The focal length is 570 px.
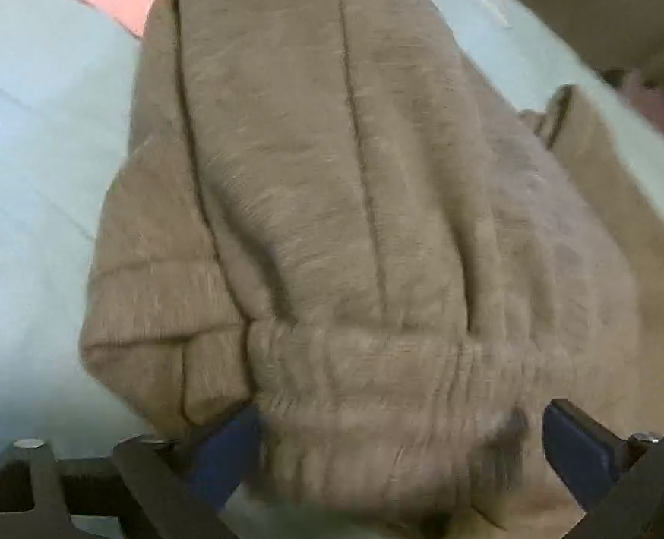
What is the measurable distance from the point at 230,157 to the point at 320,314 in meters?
0.049

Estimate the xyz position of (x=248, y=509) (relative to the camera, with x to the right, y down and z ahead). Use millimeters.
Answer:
(-26, 71, 159)

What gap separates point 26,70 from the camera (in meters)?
0.191

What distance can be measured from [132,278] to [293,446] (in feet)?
0.207

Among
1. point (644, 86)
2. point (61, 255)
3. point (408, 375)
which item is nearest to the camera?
point (408, 375)

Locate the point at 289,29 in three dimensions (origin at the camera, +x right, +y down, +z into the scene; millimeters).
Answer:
(-15, -74, 166)

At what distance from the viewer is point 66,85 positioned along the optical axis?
0.197m

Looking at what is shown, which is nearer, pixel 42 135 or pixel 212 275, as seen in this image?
pixel 212 275

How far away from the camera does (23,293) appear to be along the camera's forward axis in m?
0.161

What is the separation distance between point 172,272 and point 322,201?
0.045 metres

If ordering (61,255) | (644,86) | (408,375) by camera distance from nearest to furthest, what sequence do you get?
(408,375) → (61,255) → (644,86)

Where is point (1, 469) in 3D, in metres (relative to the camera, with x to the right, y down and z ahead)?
(-0.059, 0.034, 0.083)

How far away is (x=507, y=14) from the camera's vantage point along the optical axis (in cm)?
44.7

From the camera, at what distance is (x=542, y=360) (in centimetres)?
15.2

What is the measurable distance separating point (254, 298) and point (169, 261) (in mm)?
28

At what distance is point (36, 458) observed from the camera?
0.088 metres

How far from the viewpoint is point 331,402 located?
0.134m

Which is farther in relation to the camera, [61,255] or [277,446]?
[61,255]

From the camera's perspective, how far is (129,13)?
223mm

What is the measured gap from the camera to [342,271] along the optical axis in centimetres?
13.8

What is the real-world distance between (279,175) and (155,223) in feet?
0.130

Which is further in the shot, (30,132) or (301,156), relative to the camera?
(30,132)

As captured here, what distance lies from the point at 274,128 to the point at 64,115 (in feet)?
0.315
